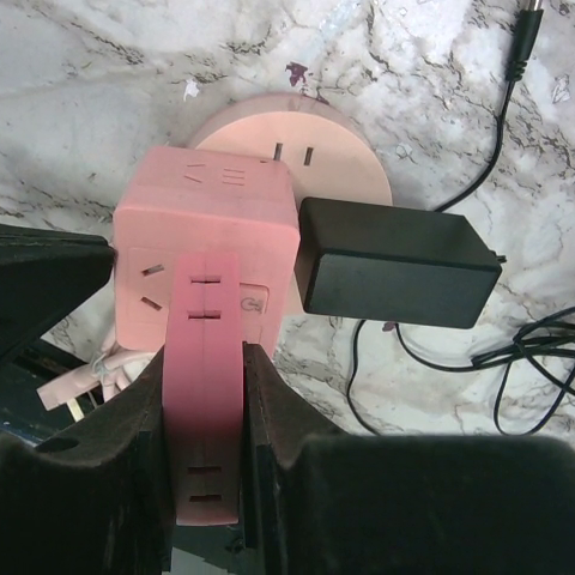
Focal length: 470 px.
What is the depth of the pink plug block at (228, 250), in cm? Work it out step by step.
Real size: about 5.7 cm
Endpoints: (117, 247), (296, 253)
Apparent size = sqrt((296 - 117)^2 + (253 - 247)^2) = 179 px
Distance = focal length * real size / apparent size = 470 * 5.7 / 179 = 15.0 cm
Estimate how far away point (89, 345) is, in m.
0.29
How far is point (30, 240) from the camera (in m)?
0.14
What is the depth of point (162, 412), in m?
0.09
